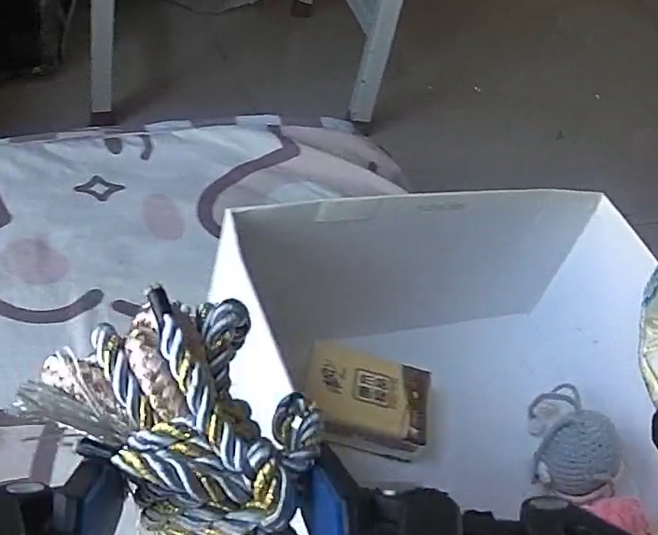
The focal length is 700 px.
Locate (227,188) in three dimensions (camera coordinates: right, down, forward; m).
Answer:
(-0.078, -0.061, 0.532)

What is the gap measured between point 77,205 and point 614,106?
3.469ft

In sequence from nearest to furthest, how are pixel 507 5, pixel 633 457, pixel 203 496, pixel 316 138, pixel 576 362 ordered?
pixel 203 496 < pixel 633 457 < pixel 576 362 < pixel 316 138 < pixel 507 5

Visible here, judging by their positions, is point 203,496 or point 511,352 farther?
point 511,352

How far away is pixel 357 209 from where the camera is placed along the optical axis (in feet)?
1.202

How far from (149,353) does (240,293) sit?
0.175 m

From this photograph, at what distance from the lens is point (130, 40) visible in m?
0.998

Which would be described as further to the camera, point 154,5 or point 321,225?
point 154,5

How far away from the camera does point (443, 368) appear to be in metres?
0.452

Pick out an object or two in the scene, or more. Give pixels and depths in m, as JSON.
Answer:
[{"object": "small packet", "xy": [369, 396], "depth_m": 0.386}]

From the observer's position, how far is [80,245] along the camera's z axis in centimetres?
45.7

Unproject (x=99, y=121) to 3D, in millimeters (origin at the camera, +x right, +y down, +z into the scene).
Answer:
(-285, -186, 831)

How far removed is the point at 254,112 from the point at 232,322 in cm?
81.6

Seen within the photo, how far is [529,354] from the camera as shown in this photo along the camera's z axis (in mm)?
481

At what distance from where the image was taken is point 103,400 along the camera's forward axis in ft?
0.442

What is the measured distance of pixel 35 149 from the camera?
1.656 ft

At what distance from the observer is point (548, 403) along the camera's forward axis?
0.405m

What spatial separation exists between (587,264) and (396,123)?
558 mm
